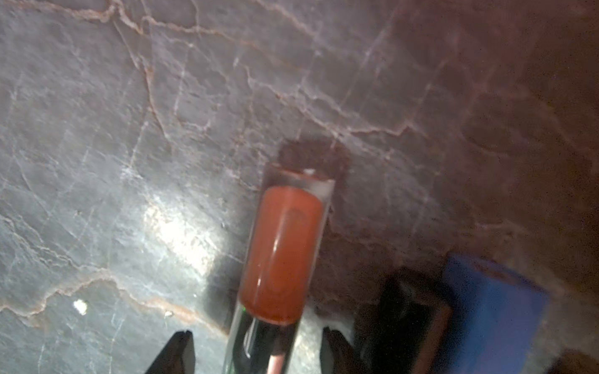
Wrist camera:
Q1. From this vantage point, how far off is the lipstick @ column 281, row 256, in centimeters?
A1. 8.6 cm

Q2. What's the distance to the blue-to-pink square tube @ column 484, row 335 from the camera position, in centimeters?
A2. 9.2 cm

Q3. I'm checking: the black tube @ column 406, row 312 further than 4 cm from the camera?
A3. yes

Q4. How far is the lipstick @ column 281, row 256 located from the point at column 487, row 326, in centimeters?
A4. 6.2 cm

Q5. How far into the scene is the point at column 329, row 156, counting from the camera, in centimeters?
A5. 10.1 cm

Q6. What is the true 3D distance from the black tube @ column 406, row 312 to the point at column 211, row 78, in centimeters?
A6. 9.4 cm

